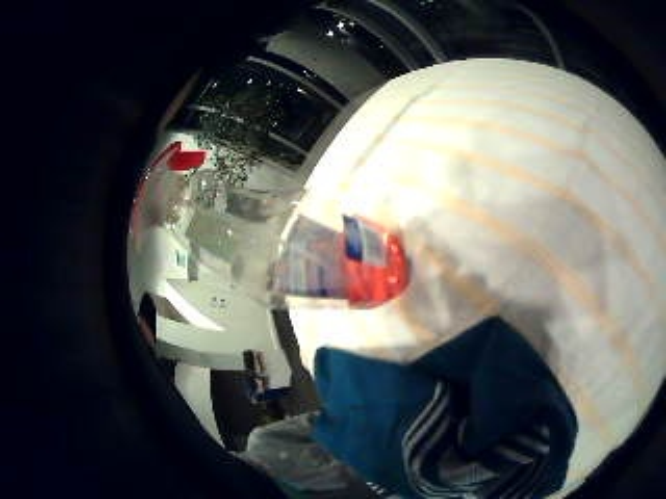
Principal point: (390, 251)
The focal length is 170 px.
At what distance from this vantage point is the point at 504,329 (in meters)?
0.107

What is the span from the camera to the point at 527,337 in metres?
0.103
